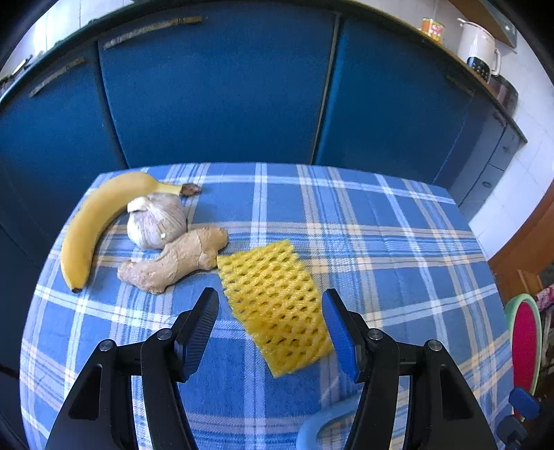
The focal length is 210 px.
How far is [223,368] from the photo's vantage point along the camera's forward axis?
114 millimetres

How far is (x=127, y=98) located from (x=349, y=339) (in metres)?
0.401

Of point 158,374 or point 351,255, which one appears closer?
point 158,374

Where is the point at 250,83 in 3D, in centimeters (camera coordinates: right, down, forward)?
(-3.4, -24.1, 27.1)

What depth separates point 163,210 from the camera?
0.488 ft

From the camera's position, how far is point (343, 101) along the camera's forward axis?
0.319m

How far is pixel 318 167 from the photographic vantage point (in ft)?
0.809

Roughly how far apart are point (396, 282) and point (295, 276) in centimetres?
9.2

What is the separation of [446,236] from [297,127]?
30.3 cm

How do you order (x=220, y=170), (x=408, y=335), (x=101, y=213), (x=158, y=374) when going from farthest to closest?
1. (x=220, y=170)
2. (x=101, y=213)
3. (x=408, y=335)
4. (x=158, y=374)

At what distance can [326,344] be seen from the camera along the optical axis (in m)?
0.115

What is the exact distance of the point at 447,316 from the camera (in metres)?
0.135

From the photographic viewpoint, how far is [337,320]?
86 millimetres

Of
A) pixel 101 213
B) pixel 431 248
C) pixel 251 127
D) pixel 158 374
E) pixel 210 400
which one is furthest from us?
pixel 251 127

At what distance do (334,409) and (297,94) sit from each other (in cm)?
40.3

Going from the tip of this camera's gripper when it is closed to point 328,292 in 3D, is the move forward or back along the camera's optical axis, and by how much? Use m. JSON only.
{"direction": "back", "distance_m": 0.025}

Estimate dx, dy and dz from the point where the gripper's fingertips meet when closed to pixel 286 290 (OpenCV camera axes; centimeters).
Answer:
(0.9, 0.0, 0.2)

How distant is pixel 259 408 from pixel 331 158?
0.445 meters

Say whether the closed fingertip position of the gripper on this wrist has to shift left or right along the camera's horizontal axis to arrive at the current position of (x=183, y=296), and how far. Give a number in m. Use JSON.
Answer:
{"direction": "left", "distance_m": 0.064}

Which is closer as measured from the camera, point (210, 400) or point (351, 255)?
point (210, 400)

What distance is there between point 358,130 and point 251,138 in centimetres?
21.7

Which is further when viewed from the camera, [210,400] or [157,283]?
[157,283]

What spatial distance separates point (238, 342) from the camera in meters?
0.126

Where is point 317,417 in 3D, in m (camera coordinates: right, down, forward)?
(0.028, 0.112, 0.095)

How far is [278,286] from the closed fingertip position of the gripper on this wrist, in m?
0.006

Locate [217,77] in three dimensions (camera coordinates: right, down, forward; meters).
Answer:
(-0.083, -0.242, 0.252)

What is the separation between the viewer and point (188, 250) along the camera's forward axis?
142 millimetres
